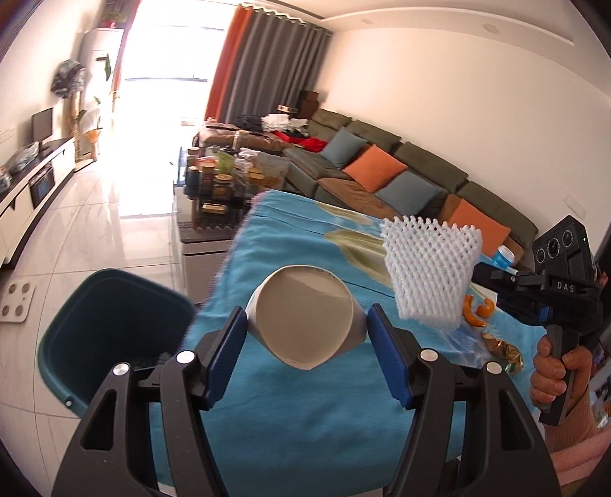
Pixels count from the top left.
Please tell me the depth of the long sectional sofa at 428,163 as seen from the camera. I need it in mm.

1727

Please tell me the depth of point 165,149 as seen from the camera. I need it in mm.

2670

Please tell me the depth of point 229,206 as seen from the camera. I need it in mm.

1038

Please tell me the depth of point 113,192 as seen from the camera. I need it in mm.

1593

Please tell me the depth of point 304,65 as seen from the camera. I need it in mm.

2956

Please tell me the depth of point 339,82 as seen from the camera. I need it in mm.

2785

